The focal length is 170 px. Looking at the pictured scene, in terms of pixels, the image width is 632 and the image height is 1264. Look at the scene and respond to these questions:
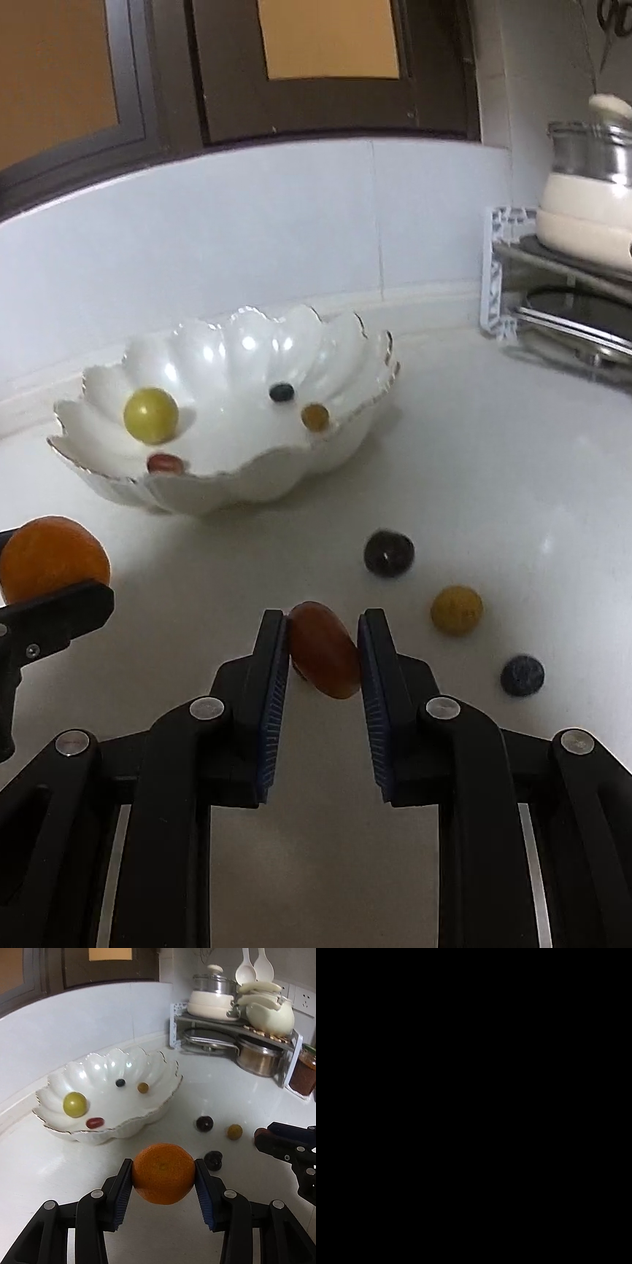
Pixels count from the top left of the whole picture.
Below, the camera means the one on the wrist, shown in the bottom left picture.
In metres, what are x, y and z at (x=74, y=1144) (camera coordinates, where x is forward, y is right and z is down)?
(0.258, -0.145, 0.065)

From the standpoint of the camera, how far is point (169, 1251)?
0.438 feet

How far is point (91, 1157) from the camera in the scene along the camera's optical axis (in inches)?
9.42

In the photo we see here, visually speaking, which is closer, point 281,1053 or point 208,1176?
point 208,1176

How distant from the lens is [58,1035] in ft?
1.08

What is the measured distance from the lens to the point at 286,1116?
0.974 ft

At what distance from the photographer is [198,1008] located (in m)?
0.43

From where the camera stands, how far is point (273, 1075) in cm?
43.2

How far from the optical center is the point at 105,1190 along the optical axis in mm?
83

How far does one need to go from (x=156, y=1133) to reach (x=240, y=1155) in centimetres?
14.4

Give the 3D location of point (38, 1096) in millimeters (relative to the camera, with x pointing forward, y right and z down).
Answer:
(260, -229, -23)

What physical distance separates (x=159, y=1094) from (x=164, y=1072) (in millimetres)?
55

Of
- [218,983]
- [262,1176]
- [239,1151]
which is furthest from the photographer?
[218,983]

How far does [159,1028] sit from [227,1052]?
27.0 centimetres

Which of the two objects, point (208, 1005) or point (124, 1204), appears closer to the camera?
point (124, 1204)

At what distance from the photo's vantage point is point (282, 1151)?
10.1 centimetres

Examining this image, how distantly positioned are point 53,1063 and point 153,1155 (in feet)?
1.27
